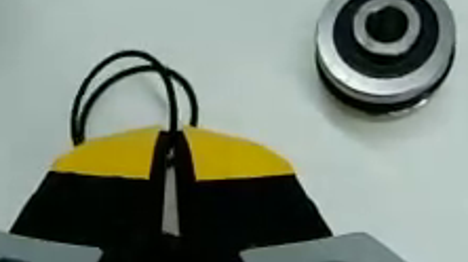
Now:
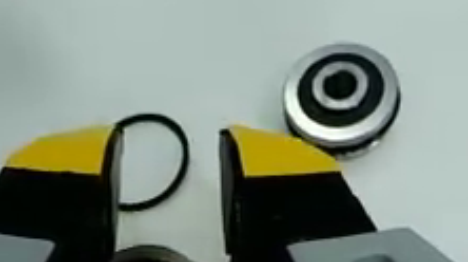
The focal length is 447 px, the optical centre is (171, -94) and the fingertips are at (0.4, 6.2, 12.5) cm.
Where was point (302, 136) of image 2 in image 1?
[339, 90]
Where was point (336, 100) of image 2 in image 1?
[382, 43]
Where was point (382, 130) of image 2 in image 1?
[435, 84]
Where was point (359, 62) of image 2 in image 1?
out of view
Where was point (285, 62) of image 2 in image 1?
[314, 4]
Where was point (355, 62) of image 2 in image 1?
out of view
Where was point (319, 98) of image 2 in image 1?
[362, 40]
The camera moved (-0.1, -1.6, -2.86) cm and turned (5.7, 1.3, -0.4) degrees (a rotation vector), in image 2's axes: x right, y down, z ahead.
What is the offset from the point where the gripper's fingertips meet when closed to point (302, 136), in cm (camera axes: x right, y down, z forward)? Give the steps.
In image 1: (339, 90)
Lens distortion: large, but it has little effect on this depth
Corrected for the turn = (339, 90) rotated by (-5.7, -1.3, 0.4) degrees = (334, 144)
Shift in x = 334 - 302 = 32 px
Pixels from centre = 334 - 171 = 163 px
Depth = (focal length × move right - pixels from centre × move ahead) / shift = (447 × (-0.1) - 163 × (-2.86)) / 32 = (-44.7 - (-466.18)) / 32 = 421.48 / 32 = 13.2 cm
Right of the camera ≈ 4.4 cm
Down from the camera ≈ 7.7 cm
Offset = (right, down, depth) - fingertips = (4.4, 7.7, 13.2) - (0.4, 6.2, 12.5) = (4.0, 1.5, 0.7) cm
Between the fingers? maybe
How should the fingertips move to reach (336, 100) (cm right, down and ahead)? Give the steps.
In image 1: (382, 43)
Lens distortion: large, but it has little effect on this depth
Corrected for the turn = (382, 43) rotated by (-5.7, -1.3, 0.4) degrees = (376, 93)
Shift in x = 376 - 336 = 40 px
Pixels from centre = 376 - 171 = 205 px
Depth = (focal length × move right - pixels from centre × move ahead) / shift = (447 × (-0.1) - 205 × (-2.86)) / 40 = (-44.7 - (-586.3)) / 40 = 541.6 / 40 = 13.5 cm
Right of the camera ≈ 5.6 cm
Down from the camera ≈ 6.6 cm
Offset = (right, down, depth) - fingertips = (5.6, 6.6, 13.5) - (0.4, 6.2, 12.5) = (5.2, 0.4, 1.0) cm
Between the fingers? no
